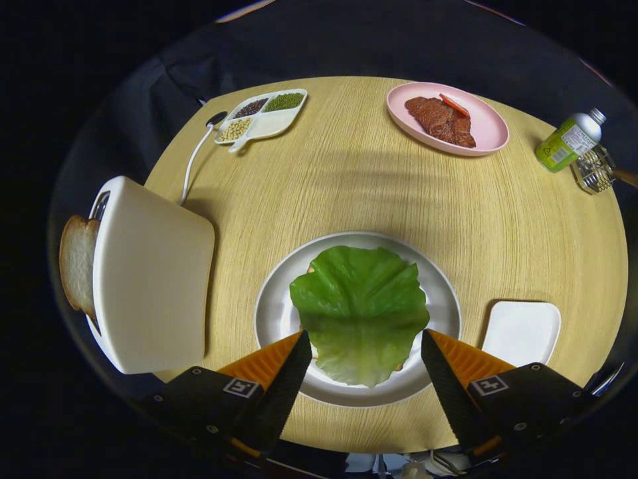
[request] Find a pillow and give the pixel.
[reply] no pillow in view
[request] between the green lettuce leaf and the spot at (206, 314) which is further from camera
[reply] spot at (206, 314)
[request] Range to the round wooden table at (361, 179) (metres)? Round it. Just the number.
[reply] 0.26
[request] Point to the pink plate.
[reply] (487, 130)
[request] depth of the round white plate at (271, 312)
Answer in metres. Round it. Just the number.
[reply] 0.21
